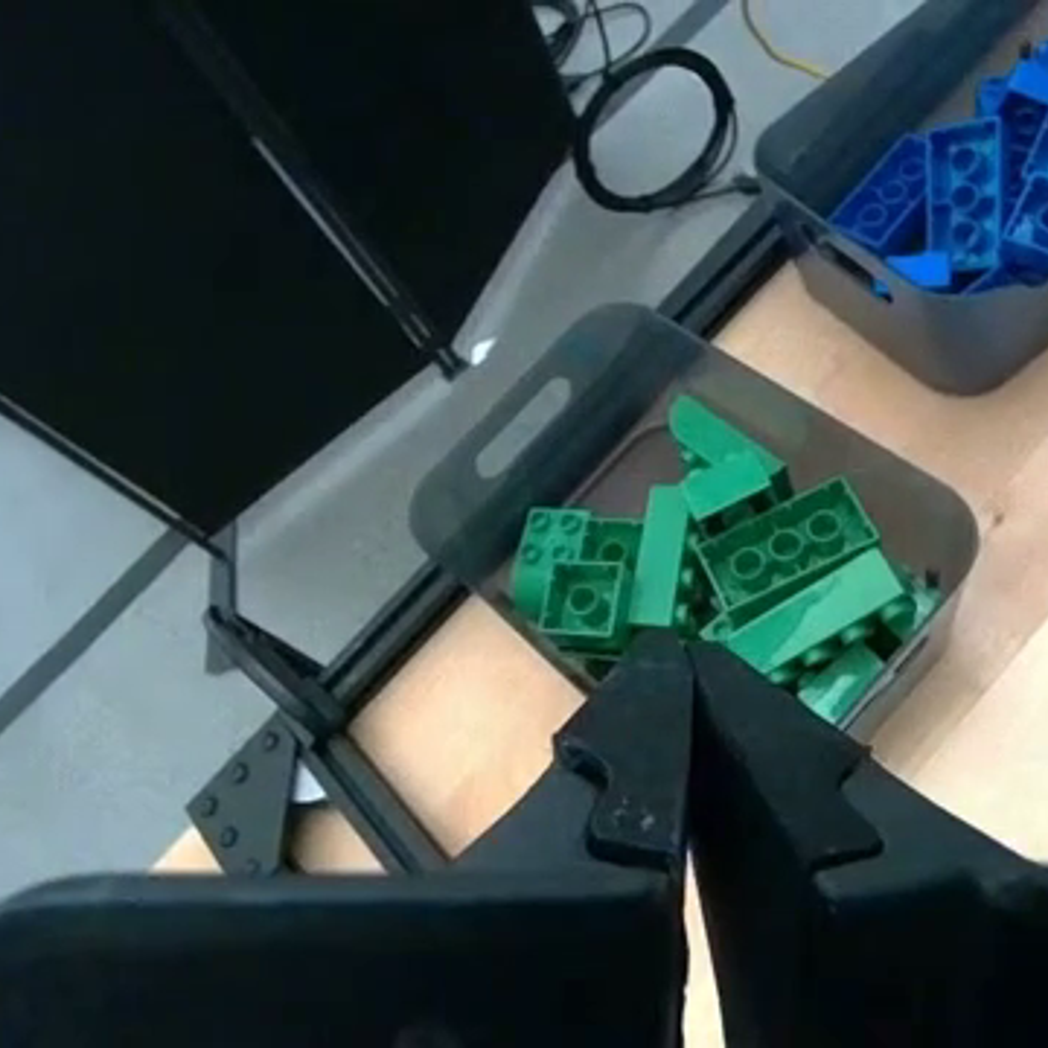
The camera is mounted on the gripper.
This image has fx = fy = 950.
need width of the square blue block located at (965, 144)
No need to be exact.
about 3 cm

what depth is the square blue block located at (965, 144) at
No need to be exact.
about 42 cm

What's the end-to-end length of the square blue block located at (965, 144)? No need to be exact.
about 7 cm

